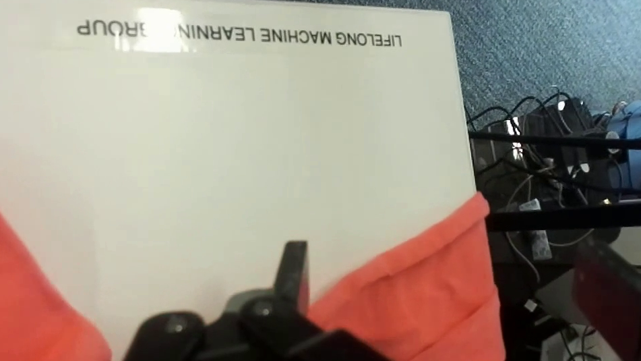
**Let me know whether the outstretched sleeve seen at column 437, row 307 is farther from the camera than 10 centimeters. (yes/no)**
yes

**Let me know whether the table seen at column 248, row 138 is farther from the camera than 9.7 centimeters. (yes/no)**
yes

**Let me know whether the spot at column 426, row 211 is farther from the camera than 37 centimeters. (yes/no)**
no

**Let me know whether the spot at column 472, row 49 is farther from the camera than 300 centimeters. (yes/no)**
no

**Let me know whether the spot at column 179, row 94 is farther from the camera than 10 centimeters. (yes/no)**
yes

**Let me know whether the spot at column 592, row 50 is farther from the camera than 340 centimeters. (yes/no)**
no

